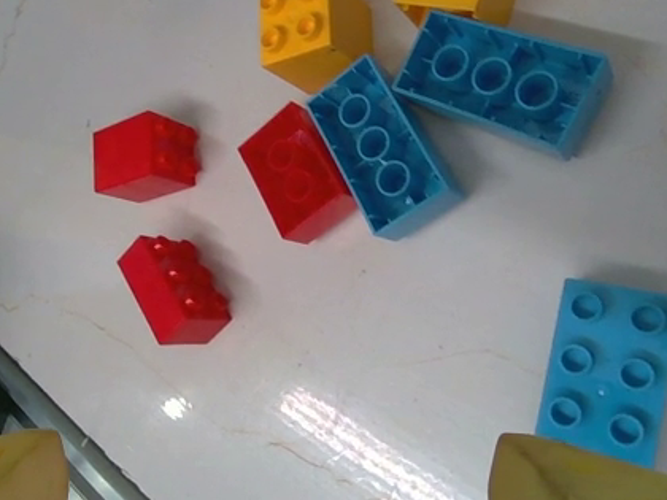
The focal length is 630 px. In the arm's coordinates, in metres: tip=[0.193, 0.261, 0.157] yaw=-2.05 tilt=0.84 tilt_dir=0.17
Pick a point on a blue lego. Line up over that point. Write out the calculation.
Blue lego: pixel (616, 334)
Where the gripper would land: (512, 398)
Gap right in the picture ≈ 0.035 m
Gap up in the picture ≈ 0.021 m
Picture right, in the arm's axes = (cos(yaw), sin(yaw)) = (cos(-2.05), sin(-2.05)) = (-0.461, -0.887)
Picture up, in the arm's axes = (-sin(yaw), cos(yaw)) = (0.887, -0.461)
Move = gap right × picture right + gap up × picture up = 0.035 × (-0.461, -0.887) + 0.021 × (0.887, -0.461) = (0.002, -0.041) m
Goal = tip + move = (0.193, 0.261) + (0.002, -0.041) = (0.195, 0.220) m
Distance to move = √(0.002² + (-0.041)²) = 0.041 m
Lined up before moving (within 0.02 m)? 0.041 ≥ 0.02, so no
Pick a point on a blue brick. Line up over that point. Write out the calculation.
Blue brick: pixel (524, 88)
Where the gripper would land: (512, 398)
Gap right in the picture ≈ 0.014 m
Gap up in the picture ≈ 0.101 m
Picture right, in the arm's axes = (cos(yaw), sin(yaw)) = (cos(-2.05), sin(-2.05)) = (-0.461, -0.887)
Picture up, in the arm's axes = (-sin(yaw), cos(yaw)) = (0.887, -0.461)
Move = gap right × picture right + gap up × picture up = 0.014 × (-0.461, -0.887) + 0.101 × (0.887, -0.461) = (0.083, -0.059) m
Goal = tip + move = (0.193, 0.261) + (0.083, -0.059) = (0.276, 0.202) m
Distance to move = √(0.083² + (-0.059)²) = 0.102 m
Lined up before moving (within 0.02 m)? 0.102 ≥ 0.02, so no
